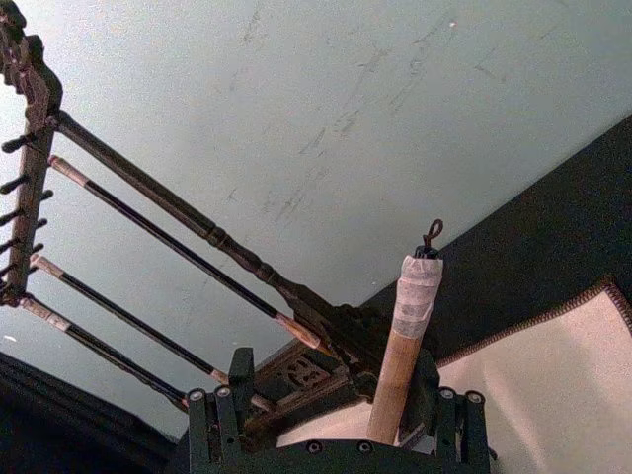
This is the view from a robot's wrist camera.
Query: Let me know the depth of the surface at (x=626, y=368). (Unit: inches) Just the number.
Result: 7.6
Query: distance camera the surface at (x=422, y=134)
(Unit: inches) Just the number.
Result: 14.2
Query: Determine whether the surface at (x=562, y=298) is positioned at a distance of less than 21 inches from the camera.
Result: Yes.
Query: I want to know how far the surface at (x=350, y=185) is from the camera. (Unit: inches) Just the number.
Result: 16.3
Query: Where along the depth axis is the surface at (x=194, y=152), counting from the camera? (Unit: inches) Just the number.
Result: 17.3
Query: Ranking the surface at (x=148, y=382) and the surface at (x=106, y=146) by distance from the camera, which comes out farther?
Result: surface at (x=148, y=382)
